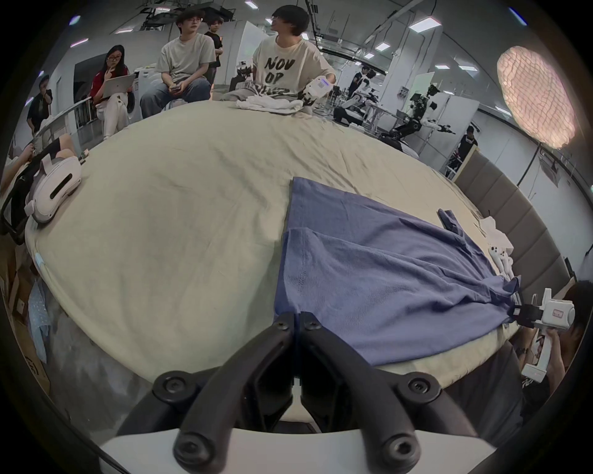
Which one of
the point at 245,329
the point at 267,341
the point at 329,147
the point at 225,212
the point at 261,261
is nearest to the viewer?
the point at 267,341

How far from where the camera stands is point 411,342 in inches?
5.69

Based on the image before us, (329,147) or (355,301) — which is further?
(329,147)

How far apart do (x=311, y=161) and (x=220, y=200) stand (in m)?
0.25

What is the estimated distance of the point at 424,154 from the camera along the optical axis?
2.60m

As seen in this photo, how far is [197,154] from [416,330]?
1.609 ft

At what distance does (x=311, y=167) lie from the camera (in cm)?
37.0

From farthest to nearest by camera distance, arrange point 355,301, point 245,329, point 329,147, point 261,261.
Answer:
point 329,147
point 261,261
point 355,301
point 245,329

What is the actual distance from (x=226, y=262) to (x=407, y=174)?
724 millimetres

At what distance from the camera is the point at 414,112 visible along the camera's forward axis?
184.5 centimetres

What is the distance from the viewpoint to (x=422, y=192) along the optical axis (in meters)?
0.51

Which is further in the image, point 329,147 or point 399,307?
point 329,147

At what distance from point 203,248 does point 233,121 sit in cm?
55.0

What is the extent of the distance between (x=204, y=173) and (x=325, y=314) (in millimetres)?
297

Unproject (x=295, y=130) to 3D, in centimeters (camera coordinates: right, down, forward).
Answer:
(-0.7, -37.7, 54.4)

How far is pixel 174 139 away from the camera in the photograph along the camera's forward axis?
35.3cm

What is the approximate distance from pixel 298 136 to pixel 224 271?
496 millimetres

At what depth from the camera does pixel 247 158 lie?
0.34 m

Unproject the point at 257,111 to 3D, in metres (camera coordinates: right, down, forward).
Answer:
(-0.190, -0.605, 0.683)

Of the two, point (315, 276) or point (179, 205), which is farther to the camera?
point (179, 205)

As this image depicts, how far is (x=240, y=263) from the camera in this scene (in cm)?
18.5

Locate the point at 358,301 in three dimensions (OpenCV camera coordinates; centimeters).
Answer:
(6.3, 6.6, 16.7)

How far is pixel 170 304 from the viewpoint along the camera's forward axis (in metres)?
0.13
